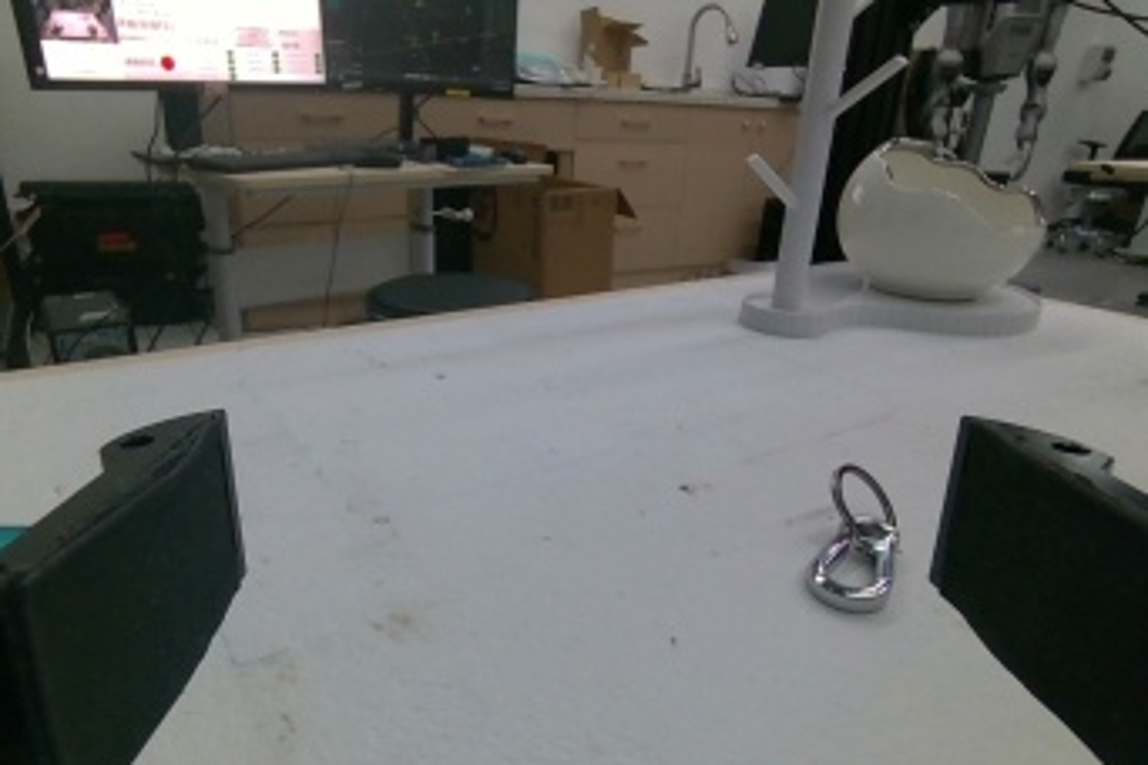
Of the two, the clip @ column 867, row 538 and the white bowl @ column 941, row 229, which one is farther back?
(A) the white bowl
(B) the clip
A
Does the white bowl @ column 941, row 229 measure less than 9 centimetres from side to side?
(A) No
(B) Yes
A
I'd like to know the distance between the clip @ column 867, row 538 and the white bowl @ column 941, row 229.
(A) 33.8 centimetres
(B) 23.7 centimetres
A
